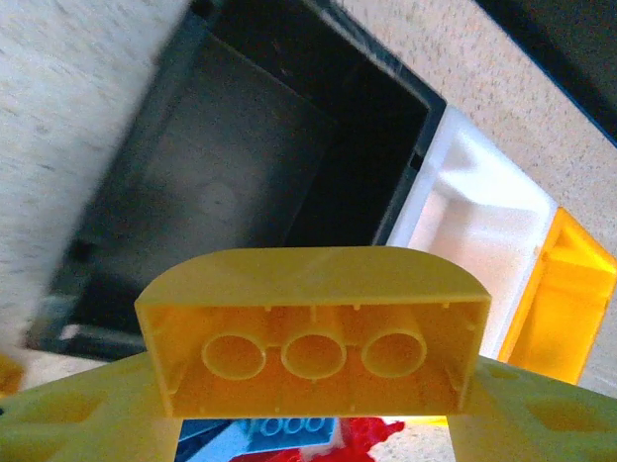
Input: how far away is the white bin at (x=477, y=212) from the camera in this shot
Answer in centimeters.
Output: Approximately 28.1 cm
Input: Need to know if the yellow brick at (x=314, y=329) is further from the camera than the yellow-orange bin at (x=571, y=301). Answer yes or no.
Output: No
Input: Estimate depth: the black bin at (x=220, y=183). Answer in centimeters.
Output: Approximately 21.6 cm
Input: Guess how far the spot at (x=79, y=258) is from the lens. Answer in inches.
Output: Approximately 5.4 in
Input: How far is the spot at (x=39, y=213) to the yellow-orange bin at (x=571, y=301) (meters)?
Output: Approximately 0.385 m
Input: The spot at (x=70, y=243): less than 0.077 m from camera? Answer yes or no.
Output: No
